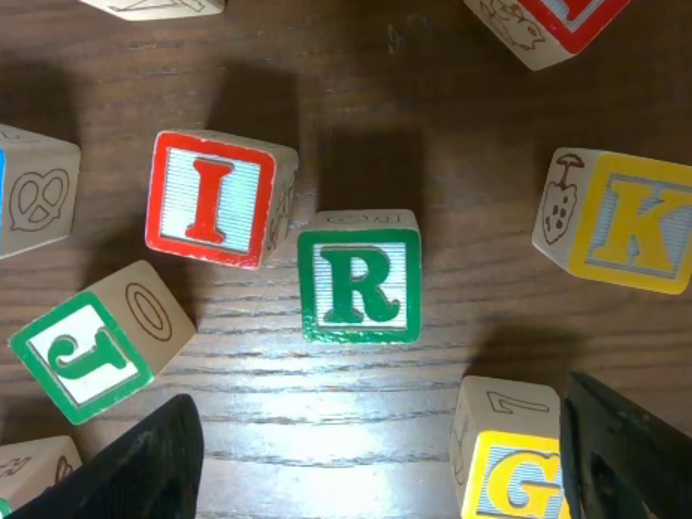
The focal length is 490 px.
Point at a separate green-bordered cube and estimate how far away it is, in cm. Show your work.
Pixel: (81, 359)
Edge pixels: (49, 315), (115, 404)
Apparent span = √((115 - 49)² + (404 - 315)²) = 111 px
Actual span ≈ 2.9 cm
Distance = focal length × actual span / apparent span = 490 × 2.9 / 111 = 12.8 cm
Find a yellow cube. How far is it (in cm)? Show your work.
Pixel: (626, 211)
Edge pixels: (612, 283), (638, 157)
Apparent span = √((638 - 612)² + (283 - 157)²) = 129 px
Actual span ≈ 3.0 cm
Distance = focal length × actual span / apparent span = 490 × 3.0 / 129 = 11.4 cm
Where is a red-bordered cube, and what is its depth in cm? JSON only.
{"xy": [224, 175], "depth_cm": 11.5}
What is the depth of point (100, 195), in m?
0.149
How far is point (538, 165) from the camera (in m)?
0.141
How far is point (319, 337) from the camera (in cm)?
12.4
